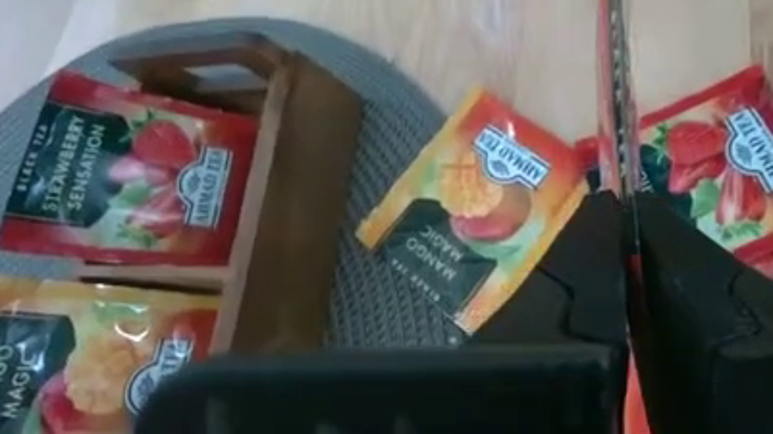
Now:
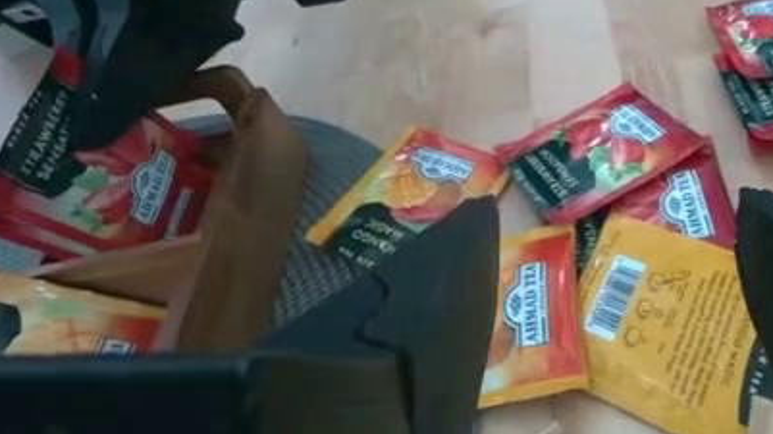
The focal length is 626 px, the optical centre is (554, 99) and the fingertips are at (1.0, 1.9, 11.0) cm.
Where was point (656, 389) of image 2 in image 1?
out of view
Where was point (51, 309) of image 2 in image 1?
[104, 314]
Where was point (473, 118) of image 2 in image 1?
[553, 84]
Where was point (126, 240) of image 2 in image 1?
[186, 251]
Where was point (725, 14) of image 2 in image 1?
out of view
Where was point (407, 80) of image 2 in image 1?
[476, 4]
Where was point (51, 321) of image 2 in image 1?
[104, 329]
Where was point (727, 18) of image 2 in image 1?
out of view
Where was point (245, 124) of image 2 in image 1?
[279, 104]
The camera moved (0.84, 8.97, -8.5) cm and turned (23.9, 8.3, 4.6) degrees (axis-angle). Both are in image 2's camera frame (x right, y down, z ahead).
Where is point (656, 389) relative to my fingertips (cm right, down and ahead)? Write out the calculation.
Match in image 1: out of view, so can't triangulate
Depth by eye ~ 20.4 cm
Right of the camera = (x - centre x) * depth / focal length = (656 - 554) * 20.4 / 626 = 3.3 cm
Down from the camera = (y - centre y) * depth / focal length = (389 - 99) * 20.4 / 626 = 9.5 cm
From the fingertips = (right, down, depth) - fingertips = (3.3, 9.5, 20.4) - (1.0, 1.9, 11.0) = (2.3, 7.6, 9.4) cm
If I closed now, would that point be between the fingertips? no
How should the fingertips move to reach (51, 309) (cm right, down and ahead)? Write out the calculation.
Match in image 1: (104, 314)
Lens distortion: small
Without the rotation = (104, 314) rotated by (-23.9, -8.3, -4.6) degrees = (-207, 822)
Disparity in y = 822 - 309 = 513 px
Pixels from centre = 822 - 99 = 723 px
Depth = (focal length * move down - pixels from centre * move ahead) / disparity = (626 * 8.97 - 723 * (-8.5)) / 513 = (5615.22 - (-6145.5)) / 513 = 11760.72 / 513 = 22.9 cm
Right of the camera ~ -18.7 cm
Down from the camera ~ 7.8 cm
From the fingertips = (right, down, depth) - fingertips = (-18.7, 7.8, 22.9) - (1.0, 1.9, 11.0) = (-19.7, 5.9, 11.9) cm
If I closed now, would that point be between the fingertips? no
